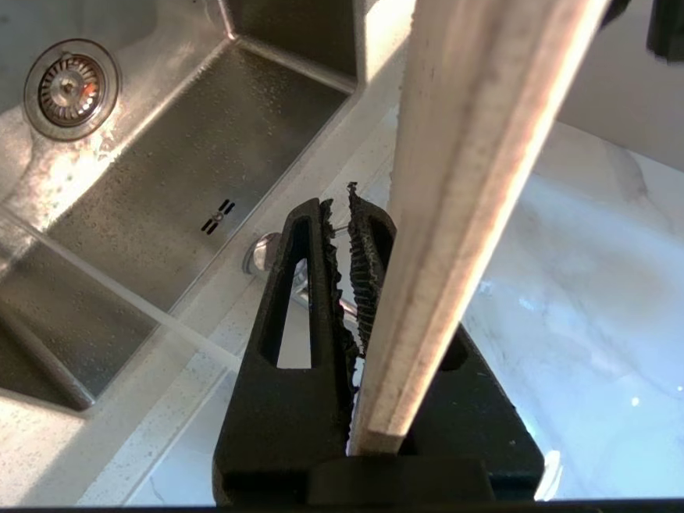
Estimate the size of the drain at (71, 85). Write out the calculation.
Actual span ≈ 11.2 cm
Opposite edges: (71, 40), (71, 140)
Apparent span = 140 - 40 = 100 px
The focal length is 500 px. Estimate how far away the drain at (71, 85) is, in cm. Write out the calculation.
Depth = focal length * actual span / apparent span = 500 * 11.2 / 100 = 56.0 cm
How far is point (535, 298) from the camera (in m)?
0.607
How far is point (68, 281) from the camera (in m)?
0.579
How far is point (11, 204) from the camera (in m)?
0.560
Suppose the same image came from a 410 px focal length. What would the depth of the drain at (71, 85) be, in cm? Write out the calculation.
Depth = focal length * actual span / apparent span = 410 * 11.2 / 100 = 45.9 cm
